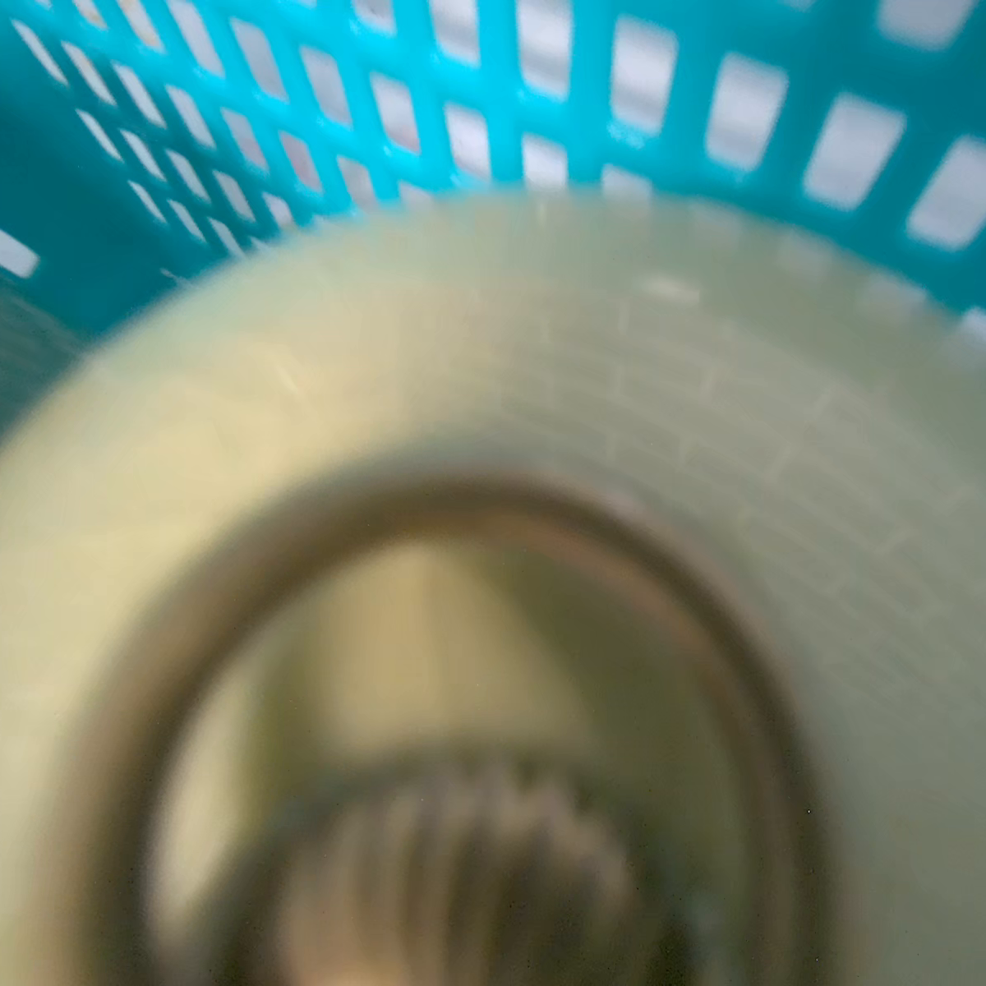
At what distance from the camera does the teal basket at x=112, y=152 appear?
It's about 10.4 cm away.

The teal basket, relative to the gripper: left side or right side?
Hmm, left.

